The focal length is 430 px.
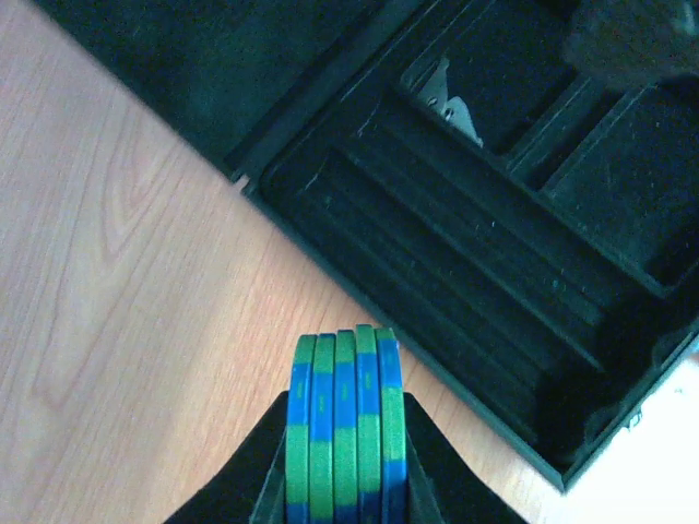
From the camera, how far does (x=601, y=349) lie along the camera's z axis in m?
0.196

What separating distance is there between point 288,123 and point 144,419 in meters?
0.181

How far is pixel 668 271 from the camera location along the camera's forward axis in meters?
0.205

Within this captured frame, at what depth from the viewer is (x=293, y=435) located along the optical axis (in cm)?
6.3

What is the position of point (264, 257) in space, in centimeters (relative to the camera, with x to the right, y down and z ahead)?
(-4.6, -0.4, 24.4)

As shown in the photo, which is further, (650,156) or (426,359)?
(650,156)

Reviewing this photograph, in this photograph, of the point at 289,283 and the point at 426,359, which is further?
the point at 289,283

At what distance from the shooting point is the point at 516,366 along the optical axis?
0.677 ft

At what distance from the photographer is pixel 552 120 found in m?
0.226

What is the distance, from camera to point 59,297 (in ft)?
0.835

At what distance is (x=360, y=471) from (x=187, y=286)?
20.7cm

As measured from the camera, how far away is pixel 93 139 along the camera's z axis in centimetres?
26.8

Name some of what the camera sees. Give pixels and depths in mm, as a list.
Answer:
- case (438, 250): 217 mm

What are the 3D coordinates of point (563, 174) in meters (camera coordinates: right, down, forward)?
(0.114, -0.047, 0.221)

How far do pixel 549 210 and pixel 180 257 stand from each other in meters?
0.202

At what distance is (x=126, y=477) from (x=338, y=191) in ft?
0.642

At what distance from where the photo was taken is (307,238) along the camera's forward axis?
0.722 feet

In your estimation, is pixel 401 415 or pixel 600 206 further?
pixel 600 206
